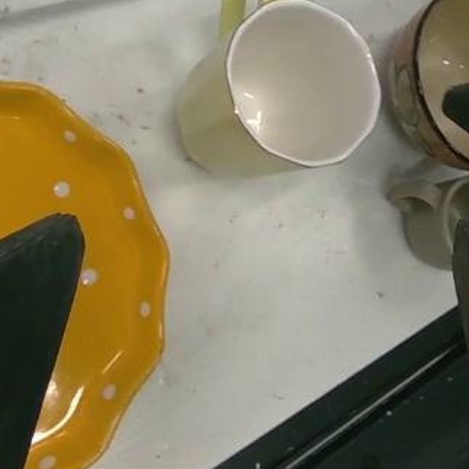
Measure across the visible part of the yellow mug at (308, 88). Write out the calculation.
Real size: about 8.7 cm
Opposite edges: (214, 50), (377, 116)
Size in the image = sqrt((377 - 214)^2 + (116 - 50)^2) = 176 px
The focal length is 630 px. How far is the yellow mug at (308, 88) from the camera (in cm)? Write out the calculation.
Depth = focal length * real size / size in the image = 630 * 8.7 / 176 = 31.1 cm
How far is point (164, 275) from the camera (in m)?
0.311
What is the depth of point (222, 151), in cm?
32.5
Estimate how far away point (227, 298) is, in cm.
38.5
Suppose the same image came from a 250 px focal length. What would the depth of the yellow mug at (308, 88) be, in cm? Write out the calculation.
Depth = focal length * real size / size in the image = 250 * 8.7 / 176 = 12.4 cm
